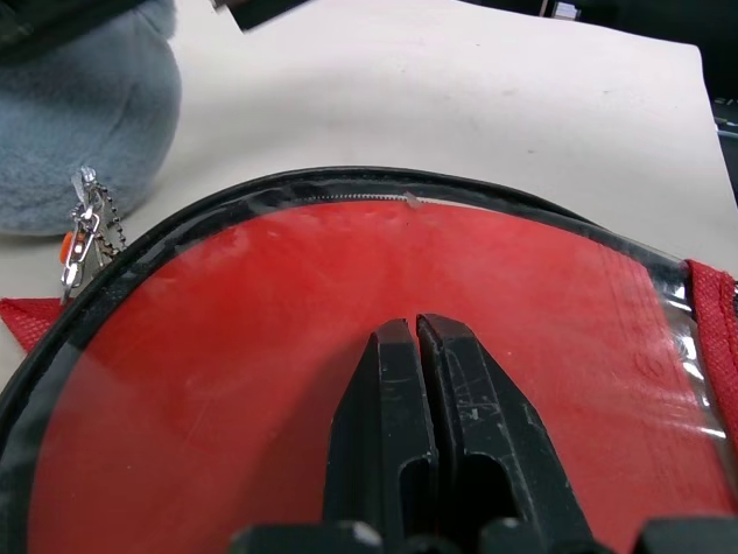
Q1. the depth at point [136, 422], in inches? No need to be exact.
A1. Maybe 4 inches.

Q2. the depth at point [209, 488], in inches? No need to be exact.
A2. Maybe 3 inches.

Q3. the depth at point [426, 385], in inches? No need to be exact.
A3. Maybe 3 inches.

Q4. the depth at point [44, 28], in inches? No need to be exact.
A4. Maybe 4 inches.

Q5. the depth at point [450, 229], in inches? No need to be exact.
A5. Maybe 6 inches.

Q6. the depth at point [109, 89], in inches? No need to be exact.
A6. Maybe 5 inches.

